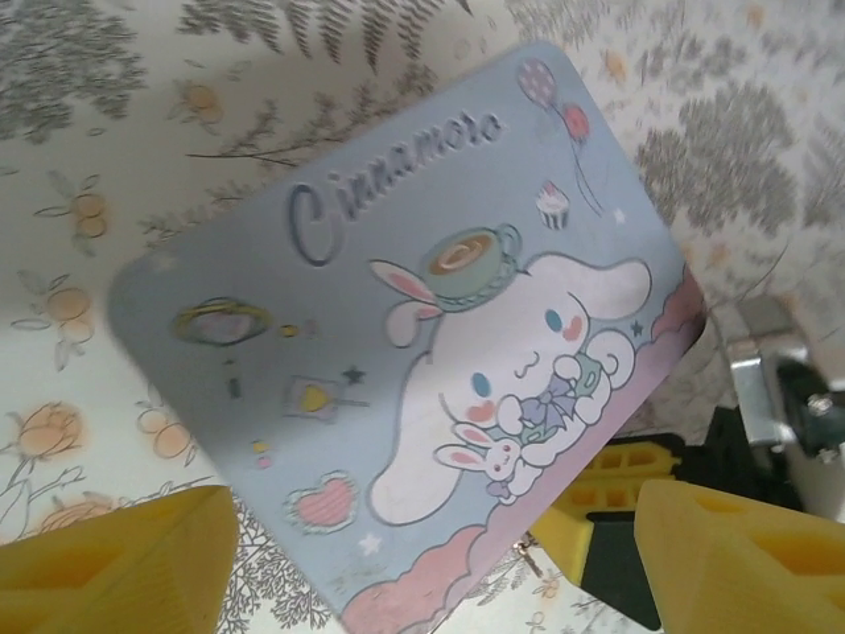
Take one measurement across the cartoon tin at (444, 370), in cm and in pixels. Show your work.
Actual size ~ 12.7 cm
Edges: (318, 159), (534, 521)
Size in the image = sqrt((534 - 318)**2 + (521 - 159)**2) = 422 px
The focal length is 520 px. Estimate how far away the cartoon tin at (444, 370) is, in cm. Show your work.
Distance from the camera = focal length * actual size / size in the image = 520 * 12.7 / 422 = 15.6 cm
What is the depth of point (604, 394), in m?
0.176
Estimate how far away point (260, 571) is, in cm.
19.8
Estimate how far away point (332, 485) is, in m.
0.137
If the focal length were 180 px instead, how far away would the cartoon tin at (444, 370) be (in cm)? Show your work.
Distance from the camera = focal length * actual size / size in the image = 180 * 12.7 / 422 = 5.4 cm
